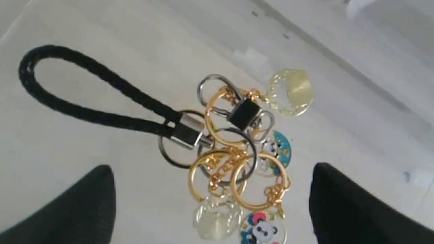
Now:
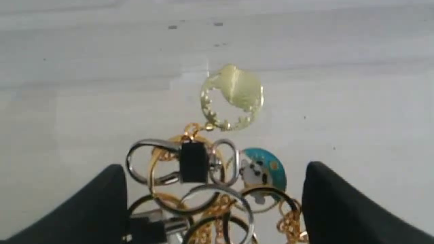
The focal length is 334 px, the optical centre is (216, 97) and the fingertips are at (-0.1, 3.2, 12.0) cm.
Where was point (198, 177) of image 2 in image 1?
[240, 124]
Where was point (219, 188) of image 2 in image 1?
[248, 139]
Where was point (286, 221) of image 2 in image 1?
[272, 190]
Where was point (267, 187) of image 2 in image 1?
[275, 161]
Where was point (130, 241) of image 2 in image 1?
[171, 127]
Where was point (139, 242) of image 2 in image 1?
[177, 133]
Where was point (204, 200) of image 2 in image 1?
[232, 139]
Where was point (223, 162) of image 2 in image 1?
[262, 127]
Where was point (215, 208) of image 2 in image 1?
[235, 149]
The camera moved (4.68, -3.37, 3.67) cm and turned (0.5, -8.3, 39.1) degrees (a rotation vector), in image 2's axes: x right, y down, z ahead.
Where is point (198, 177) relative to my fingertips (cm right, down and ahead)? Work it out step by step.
In image 1: (240, 124)
Lens distortion: small
Without the rotation = (240, 124) rotated by (-0.5, 8.3, -39.1) degrees = (299, 90)
Shift in x = 299 - 198 = 101 px
Pixels from centre = 299 - 216 = 83 px
Depth = (focal length * move right - pixels from centre * move ahead) / shift = (334 * 4.68 - 83 * 3.67) / 101 = (1563.12 - 304.61) / 101 = 1258.51 / 101 = 12.5 cm
Right of the camera = (x - centre x) * depth / focal length = (198 - 216) * 12.5 / 334 = -0.7 cm
Down from the camera = (y - centre y) * depth / focal length = (177 - 97) * 12.5 / 334 = 3.0 cm
From the fingertips = (right, down, depth) - fingertips = (-0.7, 3.0, 12.5) - (-0.1, 3.2, 12.0) = (-0.6, -0.2, 0.5) cm
Would closing now pinch that exact spot? maybe
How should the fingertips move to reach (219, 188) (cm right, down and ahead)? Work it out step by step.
In image 1: (248, 139)
Lens distortion: small
Without the rotation = (248, 139) rotated by (-0.5, 8.3, -39.1) degrees = (315, 96)
Shift in x = 315 - 219 = 96 px
Pixels from centre = 315 - 216 = 99 px
Depth = (focal length * move right - pixels from centre * move ahead) / shift = (334 * 4.68 - 99 * 3.67) / 96 = (1563.12 - 363.33) / 96 = 1199.79 / 96 = 12.5 cm
Right of the camera = (x - centre x) * depth / focal length = (219 - 216) * 12.5 / 334 = 0.1 cm
Down from the camera = (y - centre y) * depth / focal length = (188 - 97) * 12.5 / 334 = 3.4 cm
From the fingertips = (right, down, depth) - fingertips = (0.1, 3.4, 12.5) - (-0.1, 3.2, 12.0) = (0.2, 0.2, 0.5) cm
Would closing now pinch that exact spot? yes
